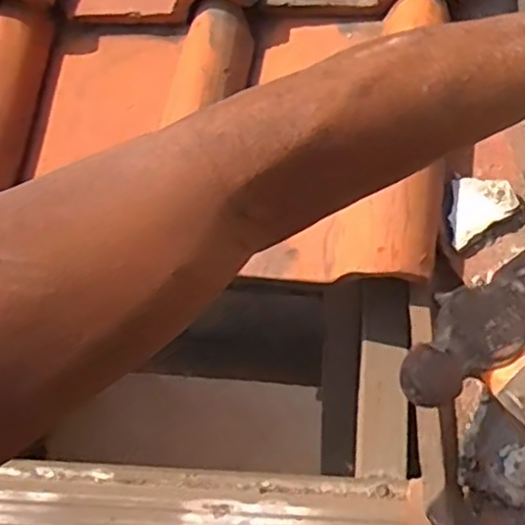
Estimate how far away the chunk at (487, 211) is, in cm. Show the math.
Edges: (460, 178), (460, 251)
Physical size ≈ 5.7 cm
Size in pixels = 251 − 178 = 73 px
Focal length ≈ 680 px
Depth = focal length × physical size ÷ size in pixels = 680 × 5.7 ÷ 73 = 53.1 cm
